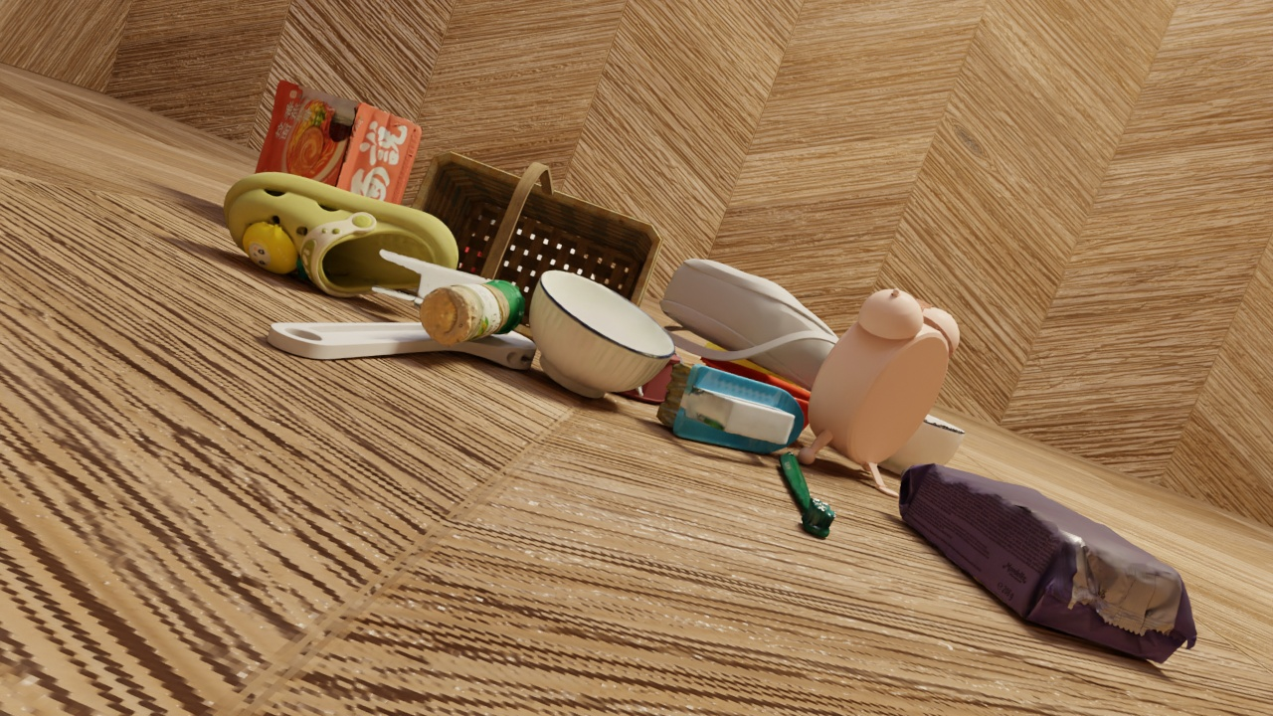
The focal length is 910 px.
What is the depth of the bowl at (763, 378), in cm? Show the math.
Edge pixels: (704, 358), (807, 424)
True size across the view ≈ 11.7 cm
Size in the image = sqrt((807 - 704)^2 + (424 - 358)^2) = 122 px
Distance = focal length * true size / size in the image = 910 * 11.7 / 122 = 87.3 cm
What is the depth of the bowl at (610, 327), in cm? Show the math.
Edge pixels: (533, 291), (665, 367)
True size across the view ≈ 11.8 cm
Size in the image = sqrt((665 - 533)^2 + (367 - 291)^2) = 152 px
Distance = focal length * true size / size in the image = 910 * 11.8 / 152 = 70.6 cm
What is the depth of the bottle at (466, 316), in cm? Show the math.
Edge pixels: (420, 321), (525, 300)
True size across the view ≈ 7.5 cm
Size in the image = sqrt((525 - 420)^2 + (321 - 300)^2) = 107 px
Distance = focal length * true size / size in the image = 910 * 7.5 / 107 = 63.8 cm
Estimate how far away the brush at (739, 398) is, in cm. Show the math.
Edge pixels: (668, 389), (803, 429)
True size across the view ≈ 10.9 cm
Size in the image = sqrt((803 - 668)^2 + (429 - 389)^2) = 141 px
Distance = focal length * true size / size in the image = 910 * 10.9 / 141 = 70.3 cm
